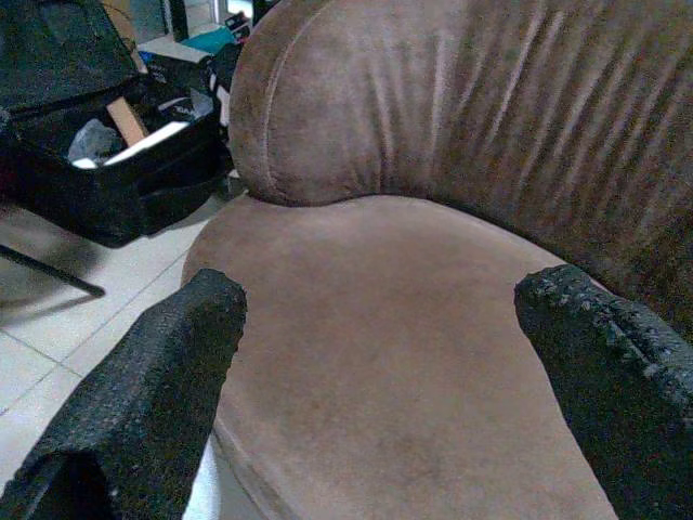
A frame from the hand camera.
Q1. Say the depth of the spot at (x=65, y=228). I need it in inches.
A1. Somewhere near 43.2 in.

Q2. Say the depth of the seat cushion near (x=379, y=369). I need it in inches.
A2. Somewhere near 17.6 in.

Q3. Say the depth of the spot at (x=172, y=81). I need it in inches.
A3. Somewhere near 49.1 in.

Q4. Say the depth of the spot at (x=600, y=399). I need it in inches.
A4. Somewhere near 2.9 in.

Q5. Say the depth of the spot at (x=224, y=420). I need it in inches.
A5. Somewhere near 16.9 in.

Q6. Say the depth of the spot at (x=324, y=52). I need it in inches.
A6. Somewhere near 22.9 in.

